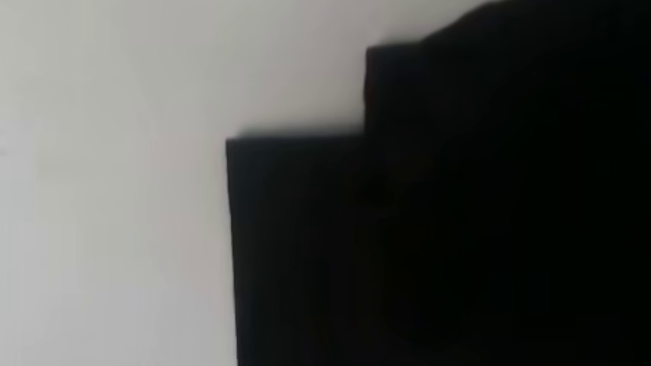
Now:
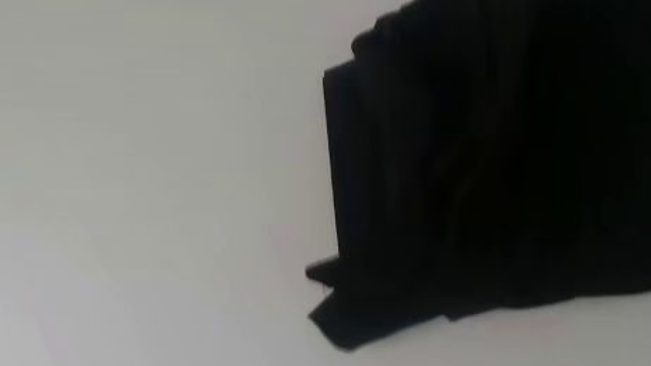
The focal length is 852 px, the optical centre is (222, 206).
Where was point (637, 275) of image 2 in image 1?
out of view
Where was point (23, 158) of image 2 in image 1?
out of view
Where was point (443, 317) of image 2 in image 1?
out of view
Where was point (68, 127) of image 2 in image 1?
out of view
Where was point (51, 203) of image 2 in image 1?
out of view
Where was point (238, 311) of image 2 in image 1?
out of view
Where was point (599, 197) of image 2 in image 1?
out of view
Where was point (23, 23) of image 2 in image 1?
out of view
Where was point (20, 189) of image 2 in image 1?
out of view
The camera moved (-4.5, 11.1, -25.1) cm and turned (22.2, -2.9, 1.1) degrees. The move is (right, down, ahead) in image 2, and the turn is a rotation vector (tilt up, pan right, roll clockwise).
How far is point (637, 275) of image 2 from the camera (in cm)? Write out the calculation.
Match in image 1: out of view, so can't triangulate
Estimated depth ~ 40.0 cm
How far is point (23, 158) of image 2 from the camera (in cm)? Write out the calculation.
Match in image 1: out of view, so can't triangulate
Estimated depth ~ 44.3 cm
